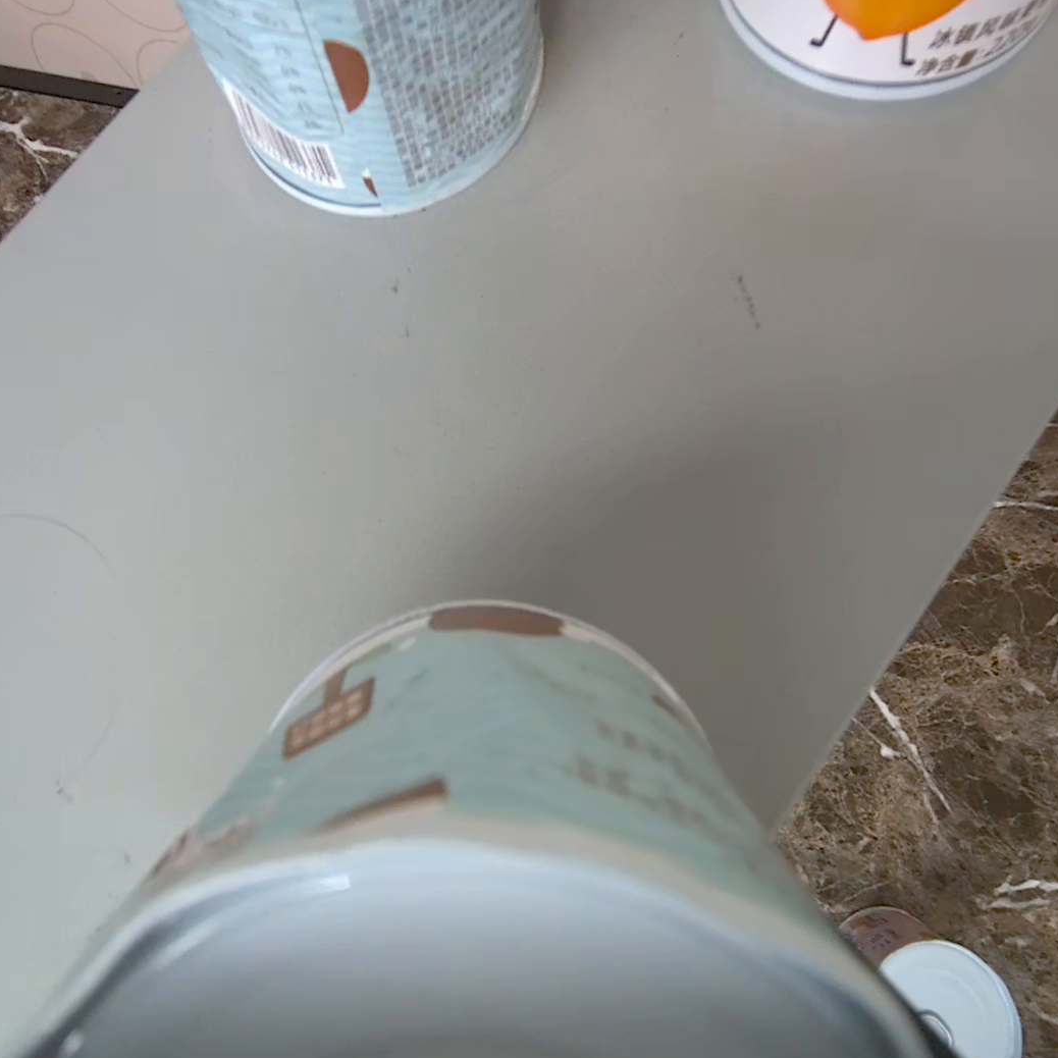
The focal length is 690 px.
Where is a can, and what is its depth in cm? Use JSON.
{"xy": [371, 43], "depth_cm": 11.9}
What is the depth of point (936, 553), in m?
0.128
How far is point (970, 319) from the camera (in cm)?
13.7
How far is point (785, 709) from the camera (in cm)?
12.5
